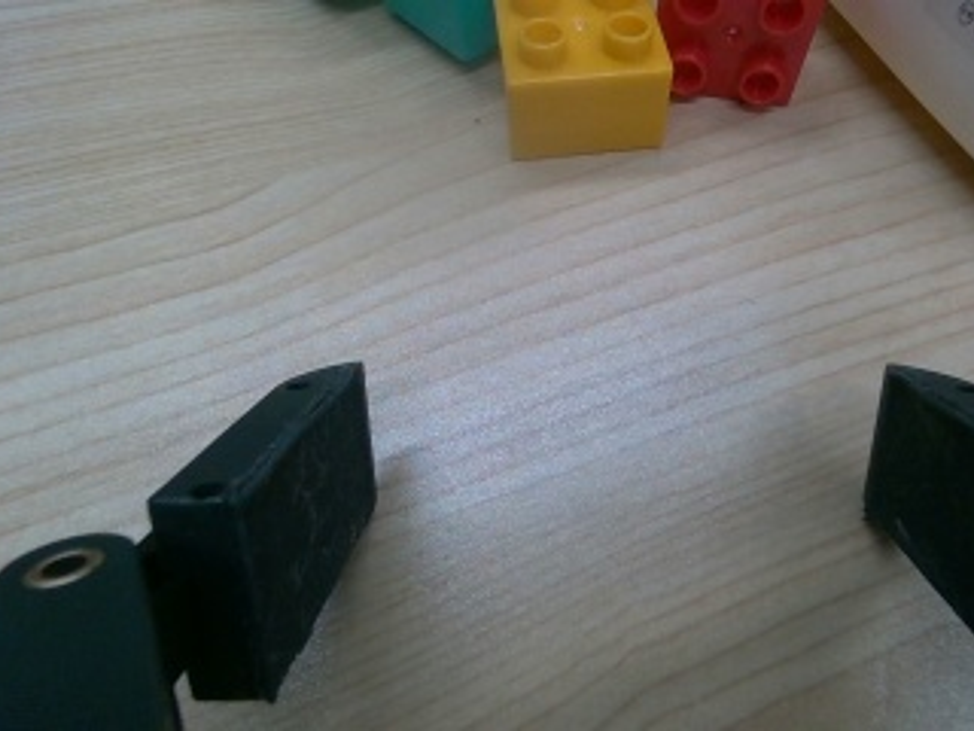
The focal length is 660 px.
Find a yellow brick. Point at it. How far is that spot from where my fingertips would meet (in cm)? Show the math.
Where the fingertips would meet: pixel (614, 410), depth ≈ 11.4 cm
Yellow brick: pixel (582, 47), depth ≈ 12.5 cm
Ahead = object depth - fingertip depth = 12.5 - 11.4 = 1.1 cm
Right of the fingertips ≈ -0.5 cm
Down from the fingertips ≈ -6.8 cm
Distance = √(ahead² + right² + down²) = √(1.1² + (-0.5)² + (-6.8)²) = 6.9 cm
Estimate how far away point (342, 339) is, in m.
0.116
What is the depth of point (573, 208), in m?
0.131
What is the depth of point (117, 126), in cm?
14.2
